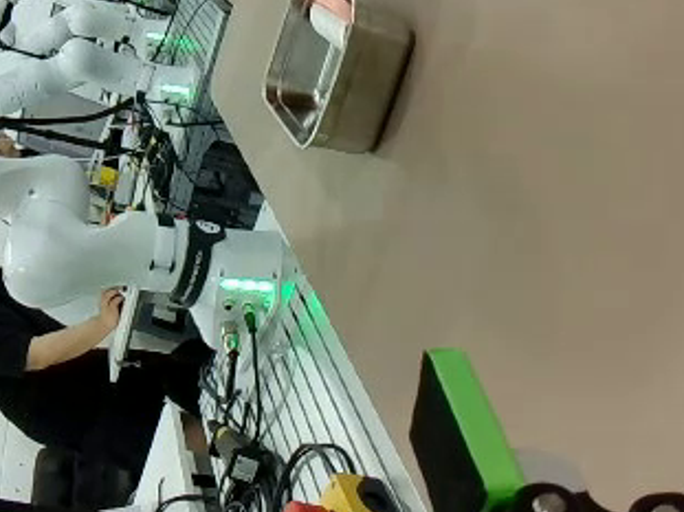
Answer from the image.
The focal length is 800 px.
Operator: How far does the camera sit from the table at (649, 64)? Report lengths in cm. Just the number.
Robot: 36.2
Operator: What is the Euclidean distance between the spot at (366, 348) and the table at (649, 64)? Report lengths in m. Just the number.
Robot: 0.297
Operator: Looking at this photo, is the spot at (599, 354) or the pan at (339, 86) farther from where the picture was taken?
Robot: pan at (339, 86)
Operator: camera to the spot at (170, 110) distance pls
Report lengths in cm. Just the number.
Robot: 225.9
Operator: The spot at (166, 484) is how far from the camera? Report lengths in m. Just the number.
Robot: 1.398
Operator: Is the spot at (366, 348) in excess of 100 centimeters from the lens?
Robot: no
